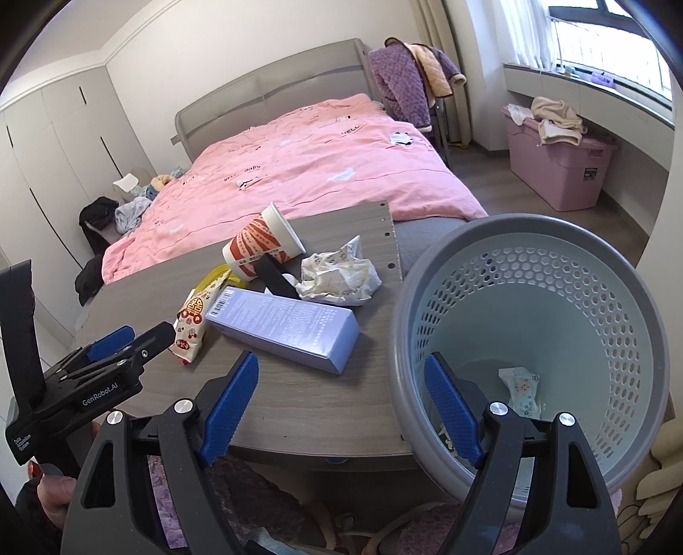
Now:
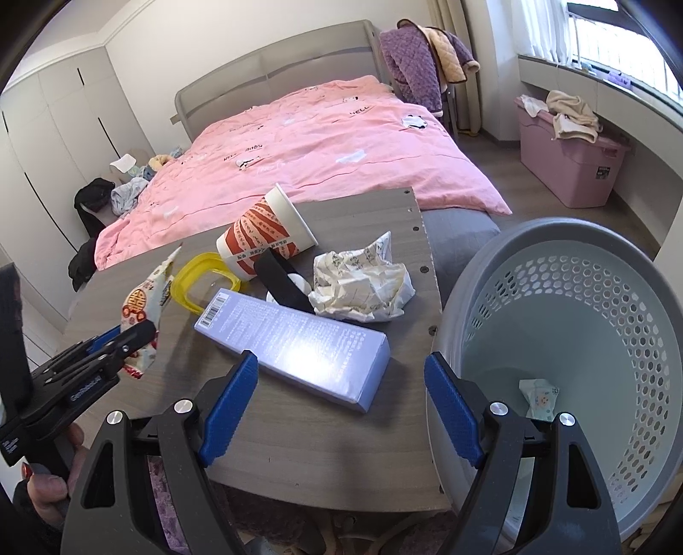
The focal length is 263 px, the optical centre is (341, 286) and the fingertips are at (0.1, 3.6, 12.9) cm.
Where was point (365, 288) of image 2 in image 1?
[337, 276]
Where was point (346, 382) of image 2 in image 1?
[320, 346]
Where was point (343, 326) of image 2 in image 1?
[320, 306]
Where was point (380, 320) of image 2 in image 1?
[353, 304]
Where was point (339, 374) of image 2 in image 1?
[315, 340]
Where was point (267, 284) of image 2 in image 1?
[265, 282]
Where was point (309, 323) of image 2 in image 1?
[295, 306]
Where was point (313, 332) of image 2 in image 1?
[297, 312]
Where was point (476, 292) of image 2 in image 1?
[426, 279]
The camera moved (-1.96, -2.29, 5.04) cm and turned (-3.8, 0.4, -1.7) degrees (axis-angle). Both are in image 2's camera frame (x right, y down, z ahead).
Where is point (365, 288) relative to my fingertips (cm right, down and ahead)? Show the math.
In image 1: (337, 276)
Lens distortion: small
Without the rotation = (337, 276) rotated by (3.8, -0.4, 1.7) degrees = (336, 258)
Shift in y = 258 - 288 = -30 px
Pixels from centre = 258 - 286 = -28 px
Depth = (focal length * move down - pixels from centre * move ahead) / shift = (263 * (-2.29) - (-28) * 5.04) / (-30) = (-602.27 - (-141.12)) / (-30) = -461.15 / (-30) = 15.4 cm
Right of the camera = (x - centre x) * depth / focal length = (365 - 341) * 15.4 / 263 = 1.4 cm
Down from the camera = (y - centre y) * depth / focal length = (288 - 286) * 15.4 / 263 = 0.1 cm
Offset = (right, down, depth) - fingertips = (1.4, 0.1, 15.4) - (0.1, 3.6, 12.9) = (1.3, -3.5, 2.5) cm
Between the fingers? no
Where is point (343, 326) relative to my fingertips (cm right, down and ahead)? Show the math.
In image 1: (320, 306)
Lens distortion: small
Without the rotation = (320, 306) rotated by (3.8, -0.4, 1.7) degrees = (318, 288)
Shift in y = 288 - 326 = -38 px
Pixels from centre = 288 - 286 = 2 px
Depth = (focal length * move down - pixels from centre * move ahead) / shift = (263 * (-2.29) - 2 * 5.04) / (-38) = (-602.27 - 10.08) / (-38) = -612.35 / (-38) = 16.1 cm
Right of the camera = (x - centre x) * depth / focal length = (343 - 341) * 16.1 / 263 = 0.1 cm
Down from the camera = (y - centre y) * depth / focal length = (326 - 286) * 16.1 / 263 = 2.4 cm
Offset = (right, down, depth) - fingertips = (0.1, 2.4, 16.1) - (0.1, 3.6, 12.9) = (0.0, -1.2, 3.2) cm
Between the fingers? no
